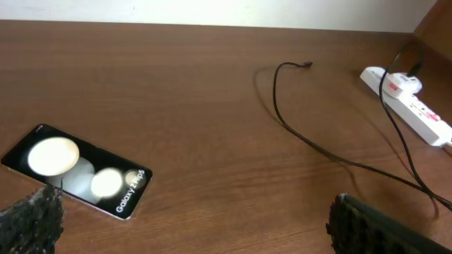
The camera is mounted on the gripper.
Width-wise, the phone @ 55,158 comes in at seven centimetres.
